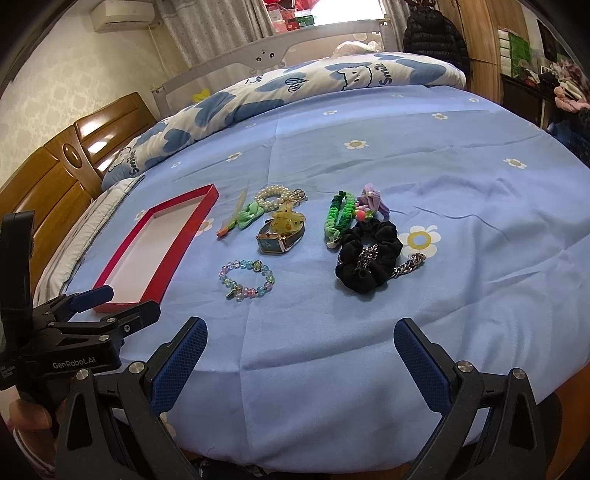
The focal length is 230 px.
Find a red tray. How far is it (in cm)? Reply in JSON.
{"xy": [140, 270], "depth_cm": 32.8}
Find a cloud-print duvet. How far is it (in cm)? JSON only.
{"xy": [254, 95], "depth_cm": 79.2}
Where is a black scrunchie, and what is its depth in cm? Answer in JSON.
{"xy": [361, 280], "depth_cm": 18.4}
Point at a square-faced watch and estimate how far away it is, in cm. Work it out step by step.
Pixel: (271, 242)
Endpoints: (257, 234), (299, 239)
Size in pixels = √((299 − 257)² + (239 − 234)²) = 42 px
True size ≈ 4.9 cm
Depth = focal length × true size / size in pixels = 230 × 4.9 / 42 = 26.8 cm
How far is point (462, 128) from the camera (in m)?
0.39
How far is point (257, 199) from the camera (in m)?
0.35
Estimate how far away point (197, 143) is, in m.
0.87
